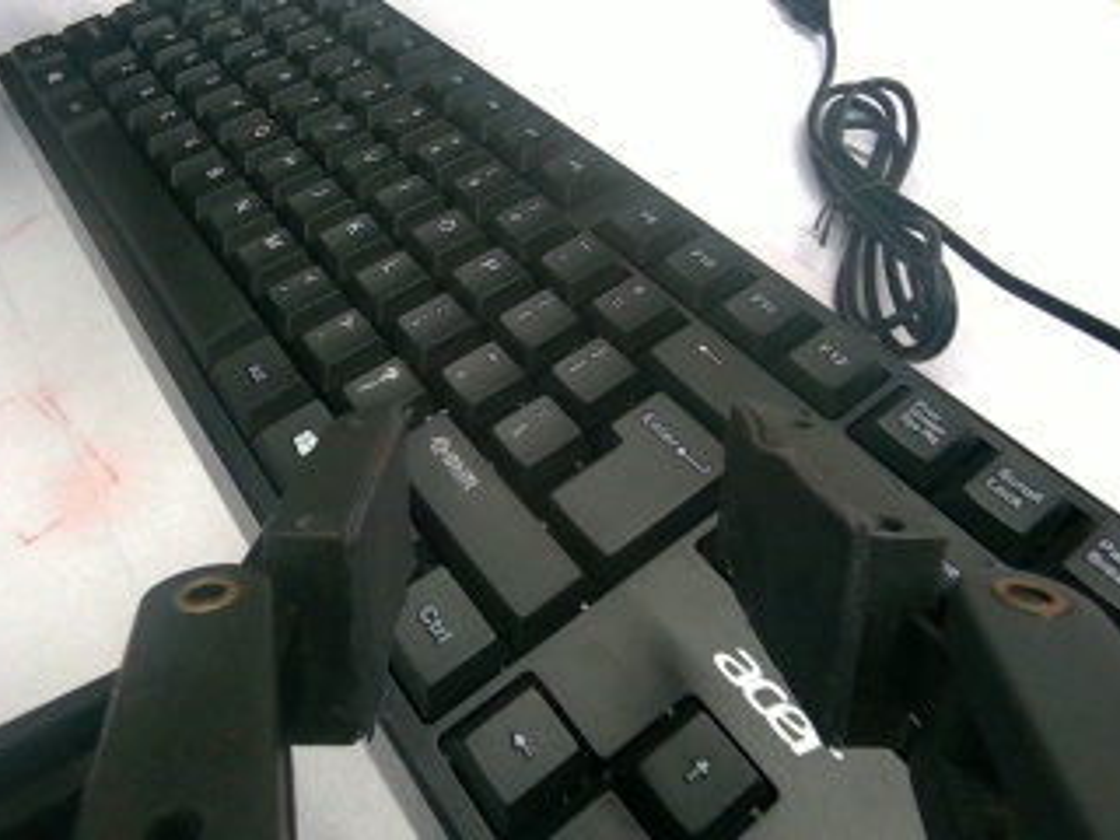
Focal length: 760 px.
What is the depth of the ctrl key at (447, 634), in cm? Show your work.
Physical size ~ 1.6 cm
Edges: (397, 670), (477, 613)
Size in the image = sqrt((477 - 397)**2 + (670 - 613)**2) = 98 px
Depth = focal length * physical size / size in the image = 760 * 1.6 / 98 = 12.4 cm
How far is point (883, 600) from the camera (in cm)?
7.1
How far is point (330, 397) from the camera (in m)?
0.166
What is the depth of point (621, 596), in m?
0.135
